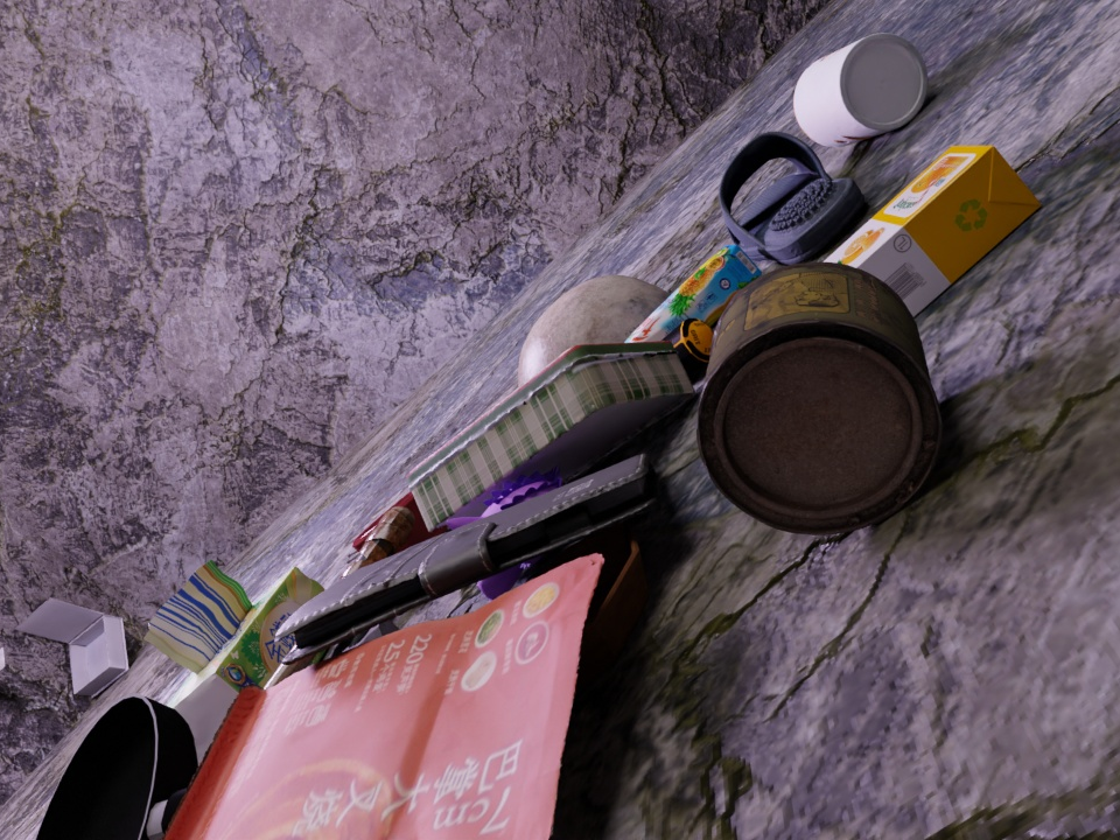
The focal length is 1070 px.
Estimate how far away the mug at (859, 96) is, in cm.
94.1
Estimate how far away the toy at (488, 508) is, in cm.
71.9
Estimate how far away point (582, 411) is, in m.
0.86
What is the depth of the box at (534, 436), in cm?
76.7
